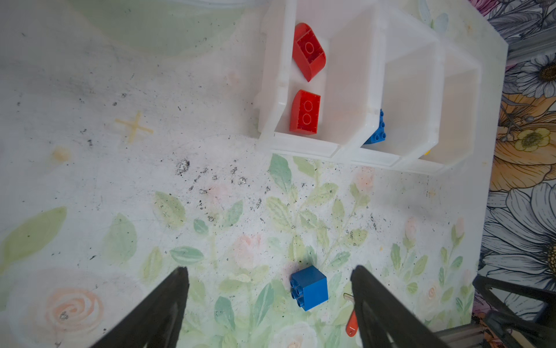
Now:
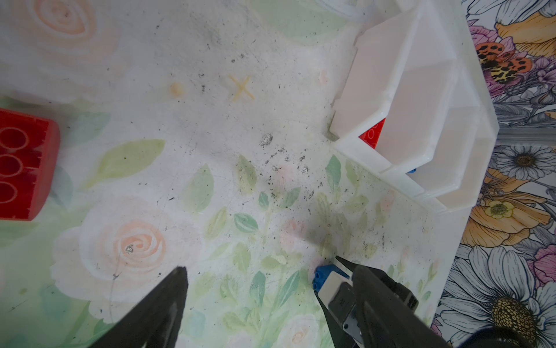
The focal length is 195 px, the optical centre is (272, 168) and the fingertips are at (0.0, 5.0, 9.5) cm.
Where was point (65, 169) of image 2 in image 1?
out of view
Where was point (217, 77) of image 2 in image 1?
[103, 126]
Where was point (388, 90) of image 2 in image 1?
[279, 76]
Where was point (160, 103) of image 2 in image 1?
[48, 173]
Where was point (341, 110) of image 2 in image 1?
[261, 107]
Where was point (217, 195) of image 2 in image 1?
[144, 238]
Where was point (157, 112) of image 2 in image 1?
[47, 182]
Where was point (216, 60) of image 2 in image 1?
[96, 110]
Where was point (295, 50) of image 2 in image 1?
[187, 65]
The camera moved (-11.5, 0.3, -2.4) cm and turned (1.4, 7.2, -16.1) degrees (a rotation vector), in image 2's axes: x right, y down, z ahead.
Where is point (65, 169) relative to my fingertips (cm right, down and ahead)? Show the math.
Match in image 1: out of view, so can't triangulate
Depth ≈ 14.7 cm
Right of the camera = (x − centre x) × depth ÷ focal length = (65 − 272) × 14.7 ÷ 195 = -15.6 cm
Down from the camera = (y − centre y) × depth ÷ focal length = (169 − 168) × 14.7 ÷ 195 = 0.1 cm
Offset = (right, down, depth) − fingertips = (-15.6, 0.1, 14.7) − (0.0, 5.0, 9.5) = (-15.6, -4.9, 5.2) cm
Would closing now pinch that exact spot? no
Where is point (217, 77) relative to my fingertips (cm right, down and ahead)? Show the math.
Match in image 1: (103, 126)
Lens distortion: small
With the camera's turn undone = (103, 126) rotated by (-1.4, -7.2, 16.1) degrees = (78, 72)
Parallax in x = 78 − 217 = -139 px
Pixels from centre = 78 − 272 = -194 px
Depth = (focal length × move right − pixels from centre × move ahead) ÷ parallax = (195 × (-11.5) − (-194) × (-2.4)) ÷ (-139) = (-2242.5 − 465.6) ÷ (-139) = -2708.1 ÷ (-139) = 19.5 cm
Right of the camera ≈ -5.4 cm
Down from the camera ≈ -8.5 cm
Offset = (right, down, depth) − fingertips = (-5.4, -8.5, 19.5) − (0.0, 5.0, 9.5) = (-5.4, -13.5, 10.0) cm
Would closing now pinch that exact spot? no
